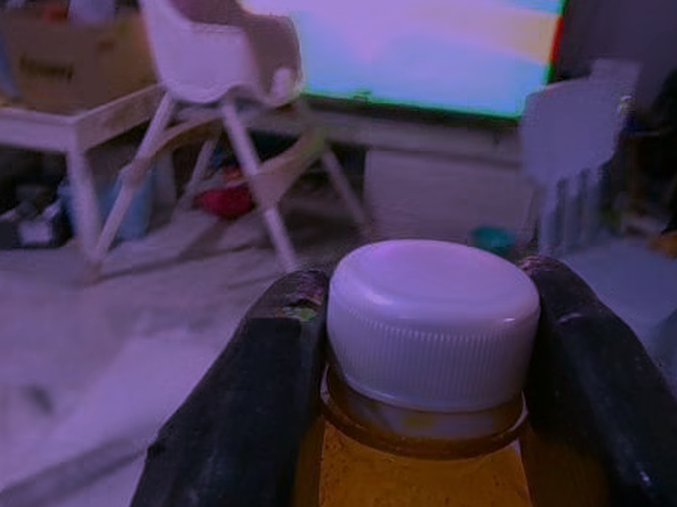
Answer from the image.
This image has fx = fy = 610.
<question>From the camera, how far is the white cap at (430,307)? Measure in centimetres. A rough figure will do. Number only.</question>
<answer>7</answer>
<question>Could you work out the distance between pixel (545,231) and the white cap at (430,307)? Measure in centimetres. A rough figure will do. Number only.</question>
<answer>114</answer>
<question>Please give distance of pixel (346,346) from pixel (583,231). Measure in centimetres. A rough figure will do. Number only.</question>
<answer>125</answer>
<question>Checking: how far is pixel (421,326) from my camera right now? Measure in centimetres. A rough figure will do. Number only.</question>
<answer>7</answer>
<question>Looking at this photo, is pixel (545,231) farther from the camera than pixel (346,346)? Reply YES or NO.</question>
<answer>YES</answer>
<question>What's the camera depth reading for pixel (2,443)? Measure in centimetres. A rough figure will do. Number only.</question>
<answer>112</answer>
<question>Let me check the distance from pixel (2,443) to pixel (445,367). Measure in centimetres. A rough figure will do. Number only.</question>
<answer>127</answer>
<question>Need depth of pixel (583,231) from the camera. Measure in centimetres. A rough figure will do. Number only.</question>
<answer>122</answer>
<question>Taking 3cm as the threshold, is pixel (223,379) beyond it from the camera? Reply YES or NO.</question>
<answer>YES</answer>
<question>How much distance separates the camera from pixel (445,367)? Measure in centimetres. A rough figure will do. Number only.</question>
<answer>7</answer>
